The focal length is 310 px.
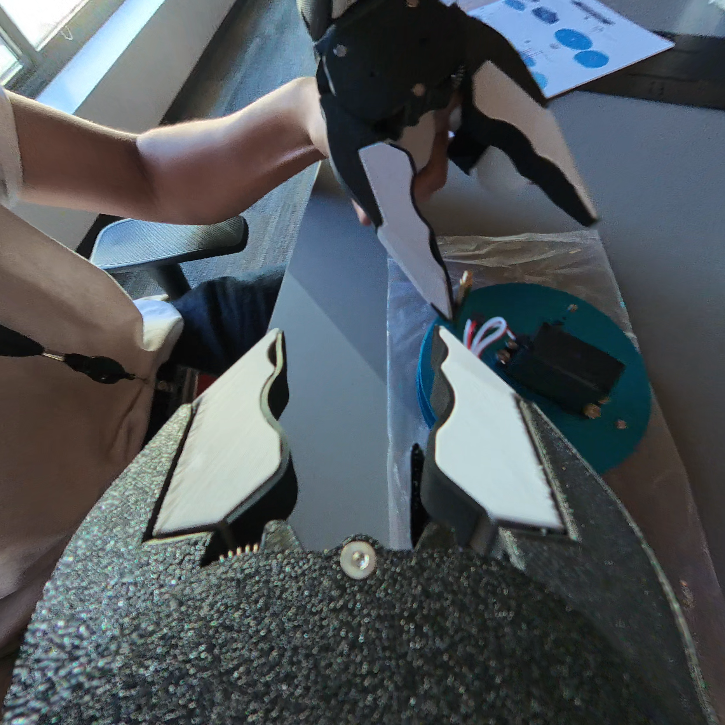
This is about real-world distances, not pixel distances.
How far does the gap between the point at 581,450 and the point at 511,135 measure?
0.167m

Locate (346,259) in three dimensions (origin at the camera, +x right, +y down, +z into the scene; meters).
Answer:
(-0.013, -0.090, 0.274)

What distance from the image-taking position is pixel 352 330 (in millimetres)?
246

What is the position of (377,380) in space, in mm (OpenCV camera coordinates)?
(12, 13, 228)

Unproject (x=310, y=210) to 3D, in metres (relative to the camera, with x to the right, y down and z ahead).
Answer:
(-0.049, -0.147, 0.301)

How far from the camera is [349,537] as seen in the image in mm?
180

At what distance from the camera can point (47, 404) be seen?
275 mm

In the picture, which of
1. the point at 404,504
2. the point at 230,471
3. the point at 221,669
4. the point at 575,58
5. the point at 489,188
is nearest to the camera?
the point at 221,669

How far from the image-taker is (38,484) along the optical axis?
263 mm

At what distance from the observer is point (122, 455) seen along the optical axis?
0.311 meters

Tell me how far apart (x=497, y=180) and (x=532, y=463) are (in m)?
0.200

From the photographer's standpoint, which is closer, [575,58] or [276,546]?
[276,546]

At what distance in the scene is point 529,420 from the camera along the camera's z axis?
0.274ft

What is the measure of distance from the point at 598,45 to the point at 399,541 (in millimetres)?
561

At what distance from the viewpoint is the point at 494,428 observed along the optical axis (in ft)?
0.266

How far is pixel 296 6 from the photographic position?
2.095 m

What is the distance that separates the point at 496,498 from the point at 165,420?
369 mm

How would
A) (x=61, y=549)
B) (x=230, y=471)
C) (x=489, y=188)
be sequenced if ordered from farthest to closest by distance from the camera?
(x=61, y=549) > (x=489, y=188) > (x=230, y=471)

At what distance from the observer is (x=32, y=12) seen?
4.257 ft

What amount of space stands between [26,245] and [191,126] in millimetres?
184

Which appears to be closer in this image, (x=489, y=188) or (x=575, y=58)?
(x=489, y=188)

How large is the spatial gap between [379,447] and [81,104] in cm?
187.6

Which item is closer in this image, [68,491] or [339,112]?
[339,112]
